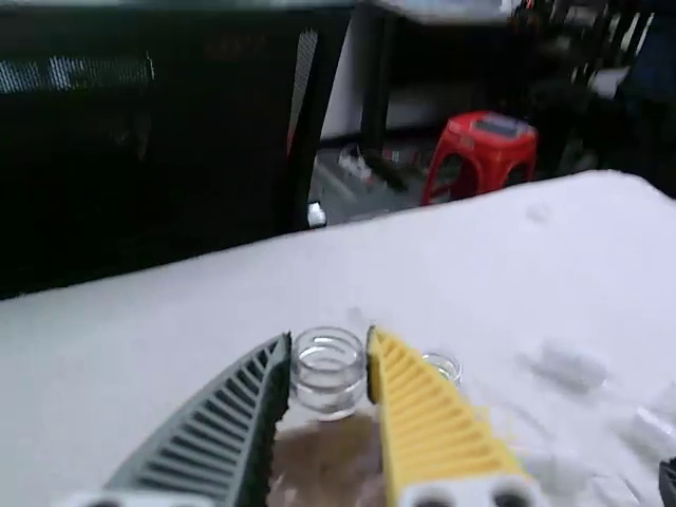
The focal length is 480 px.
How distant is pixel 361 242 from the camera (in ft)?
1.450

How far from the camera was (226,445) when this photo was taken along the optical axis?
0.287 ft

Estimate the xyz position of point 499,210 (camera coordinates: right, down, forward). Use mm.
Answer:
(170, -47, 510)

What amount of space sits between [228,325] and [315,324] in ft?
0.207

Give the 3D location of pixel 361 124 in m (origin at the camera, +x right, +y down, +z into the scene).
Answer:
(0.096, -0.572, 2.090)

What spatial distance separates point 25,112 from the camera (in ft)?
1.288

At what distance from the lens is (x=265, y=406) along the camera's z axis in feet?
0.330

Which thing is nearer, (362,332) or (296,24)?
(362,332)

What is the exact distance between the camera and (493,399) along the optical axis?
0.313 m

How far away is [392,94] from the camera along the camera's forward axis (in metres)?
2.130

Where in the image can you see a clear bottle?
(326, 373)

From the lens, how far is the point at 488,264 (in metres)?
0.432

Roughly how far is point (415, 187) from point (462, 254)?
5.012 feet

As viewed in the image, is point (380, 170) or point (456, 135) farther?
point (380, 170)

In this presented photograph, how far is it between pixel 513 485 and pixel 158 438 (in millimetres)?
63

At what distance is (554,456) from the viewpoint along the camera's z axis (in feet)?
0.875

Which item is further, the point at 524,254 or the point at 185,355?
the point at 524,254

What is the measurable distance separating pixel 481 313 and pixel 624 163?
4.637 ft
